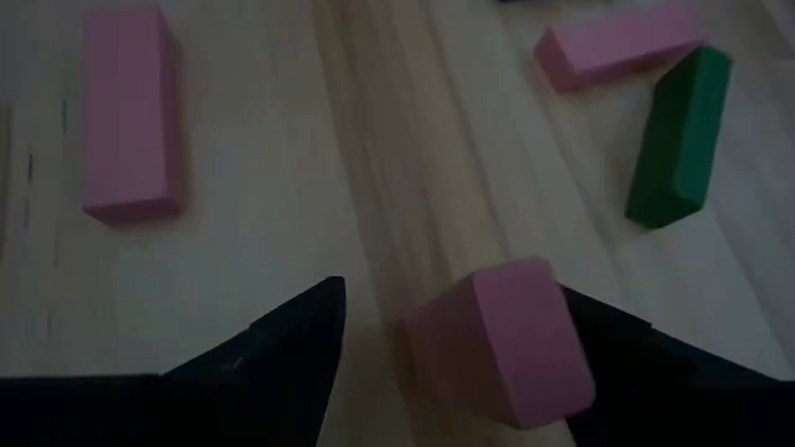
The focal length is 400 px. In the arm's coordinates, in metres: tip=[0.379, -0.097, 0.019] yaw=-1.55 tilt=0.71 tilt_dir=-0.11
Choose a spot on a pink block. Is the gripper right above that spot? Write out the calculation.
Pink block: pixel (497, 342)
Spot straight below the gripper: (423, 308)
Gap right in the image ≈ 0.000 m
Gap up in the image ≈ -0.015 m
Image right, in the arm's axes = (cos(yaw), sin(yaw)) = (cos(-1.55), sin(-1.55)) = (0.021, -1.000)
Image up, in the arm's axes = (-sin(yaw), cos(yaw)) = (1.000, 0.021)
Move = gap right × image right + gap up × image up = 0.000 × (0.021, -1.000) + (-0.015) × (1.000, 0.021) = (-0.015, 0.000) m
Goal = tip + move = (0.379, -0.097) + (-0.015, 0.000) = (0.364, -0.097) m
Length of the move = √((-0.015)² + 0.000²) = 0.015 m
Lined up (within 0.02 m)? 0.015 < 0.02, so yes
